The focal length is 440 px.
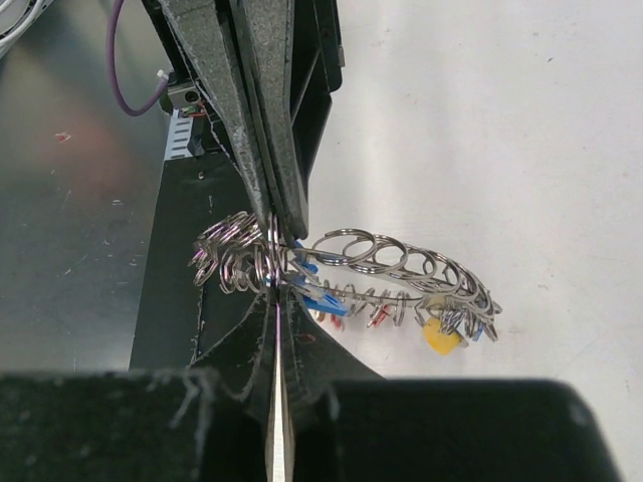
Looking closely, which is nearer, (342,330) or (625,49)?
(342,330)

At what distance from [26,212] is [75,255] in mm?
103

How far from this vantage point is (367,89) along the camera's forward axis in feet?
1.498

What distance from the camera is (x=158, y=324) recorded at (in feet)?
1.301

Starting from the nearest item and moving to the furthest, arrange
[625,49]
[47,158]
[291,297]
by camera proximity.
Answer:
[291,297] → [625,49] → [47,158]

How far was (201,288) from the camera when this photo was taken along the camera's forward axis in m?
0.403

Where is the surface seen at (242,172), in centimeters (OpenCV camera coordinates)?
(-2.6, -2.3, 14.2)

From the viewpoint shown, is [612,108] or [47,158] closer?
[612,108]

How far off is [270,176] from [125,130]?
43.5 centimetres

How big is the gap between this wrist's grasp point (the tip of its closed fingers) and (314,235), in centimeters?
25.7

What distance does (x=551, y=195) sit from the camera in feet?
1.250

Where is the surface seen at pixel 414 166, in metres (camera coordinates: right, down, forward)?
(0.085, -0.070, 0.414)

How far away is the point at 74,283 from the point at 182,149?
0.184 m

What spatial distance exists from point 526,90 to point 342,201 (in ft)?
0.660

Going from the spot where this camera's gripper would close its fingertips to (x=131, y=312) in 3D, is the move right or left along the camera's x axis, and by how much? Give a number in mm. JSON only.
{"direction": "left", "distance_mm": 171}

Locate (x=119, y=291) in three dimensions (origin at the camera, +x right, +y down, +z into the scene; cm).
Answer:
(-20.3, 5.1, 41.8)

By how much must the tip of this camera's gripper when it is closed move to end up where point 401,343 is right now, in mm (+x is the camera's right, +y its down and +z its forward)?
(78, 64, 207)

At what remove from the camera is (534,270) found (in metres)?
0.360

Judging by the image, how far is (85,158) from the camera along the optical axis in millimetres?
493

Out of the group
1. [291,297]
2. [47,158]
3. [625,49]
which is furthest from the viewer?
[47,158]

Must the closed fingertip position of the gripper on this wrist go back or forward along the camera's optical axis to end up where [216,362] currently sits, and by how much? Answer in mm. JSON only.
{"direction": "back", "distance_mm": 67}

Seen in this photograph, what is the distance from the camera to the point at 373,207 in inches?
15.95

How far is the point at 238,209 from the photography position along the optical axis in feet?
1.413

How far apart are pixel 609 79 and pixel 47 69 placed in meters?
0.664

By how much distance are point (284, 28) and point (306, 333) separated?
98 millimetres

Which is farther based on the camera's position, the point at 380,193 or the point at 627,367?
the point at 380,193

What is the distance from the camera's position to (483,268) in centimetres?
36.7
